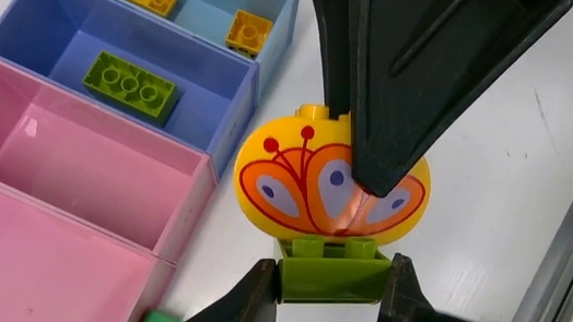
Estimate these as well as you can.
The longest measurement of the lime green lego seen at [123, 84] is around 68 mm.
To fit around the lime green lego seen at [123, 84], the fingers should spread 31 mm.
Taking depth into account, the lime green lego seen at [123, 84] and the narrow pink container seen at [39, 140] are 81 mm apart.
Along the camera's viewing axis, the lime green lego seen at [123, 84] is 337 mm out.
